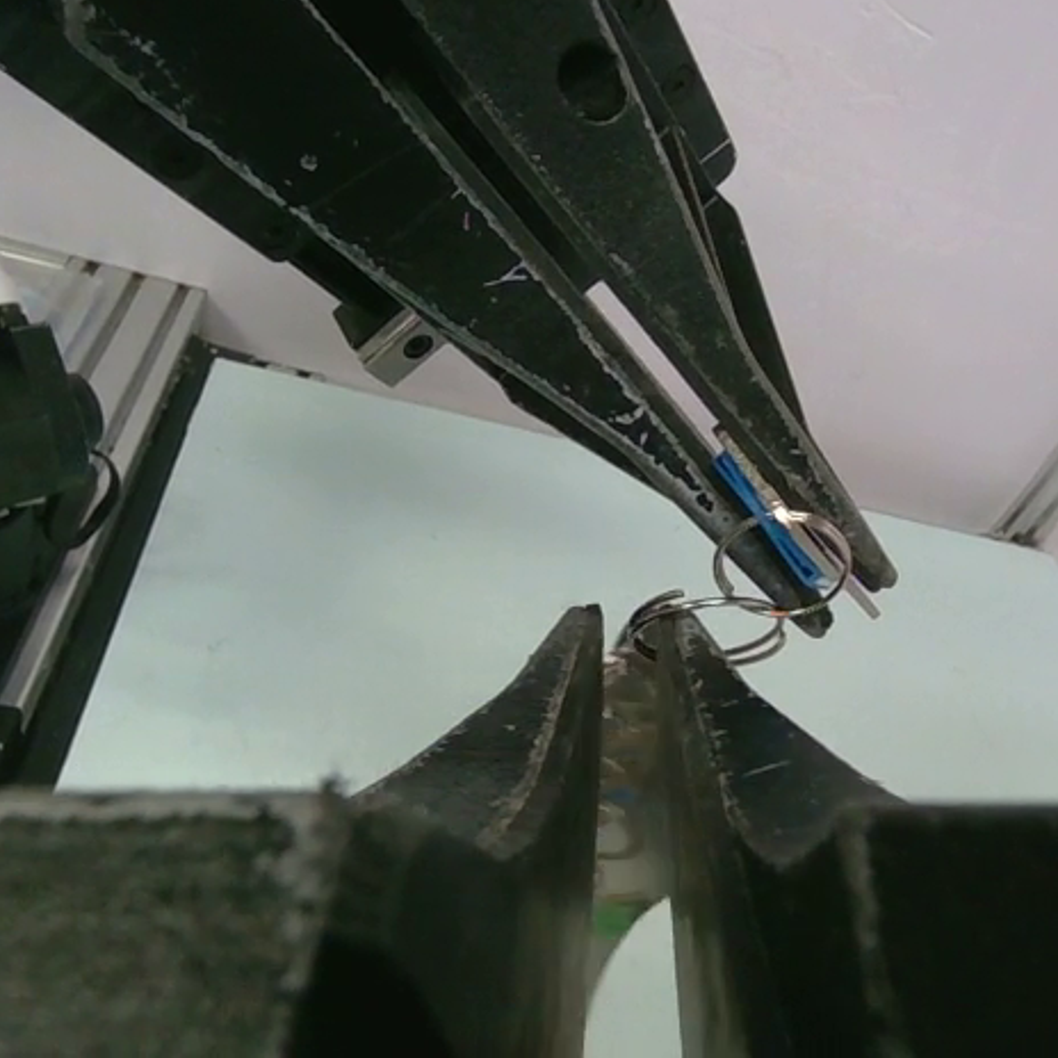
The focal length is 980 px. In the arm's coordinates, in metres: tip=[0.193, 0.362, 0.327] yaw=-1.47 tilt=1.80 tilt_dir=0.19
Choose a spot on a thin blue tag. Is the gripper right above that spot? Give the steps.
Thin blue tag: at (796, 557)
Where the gripper would land: (629, 627)
Gap right in the picture ~ 0.016 m
Gap up in the picture ~ -0.004 m
Picture right, in the arm's axes = (cos(yaw), sin(yaw)) = (cos(-1.47), sin(-1.47)) = (0.101, -0.995)
Picture up, in the arm's axes = (-sin(yaw), cos(yaw)) = (0.995, 0.101)
Move = gap right * picture right + gap up * picture up = 0.016 * (0.101, -0.995) + (-0.004) * (0.995, 0.101) = (-0.002, -0.016) m
New position = tip + move = (0.193, 0.362) + (-0.002, -0.016) = (0.191, 0.346) m
Length of the move = sqrt((-0.002)**2 + (-0.016)**2) = 0.016 m
Lined up (within 0.02 m)? 0.016 < 0.02, so yes
